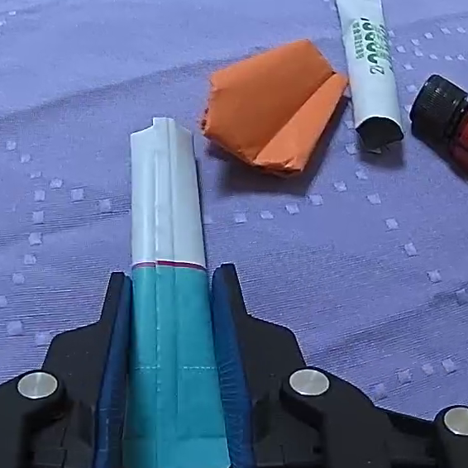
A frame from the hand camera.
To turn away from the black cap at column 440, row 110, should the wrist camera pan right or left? left
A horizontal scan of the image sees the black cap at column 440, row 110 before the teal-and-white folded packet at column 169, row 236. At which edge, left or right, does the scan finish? left
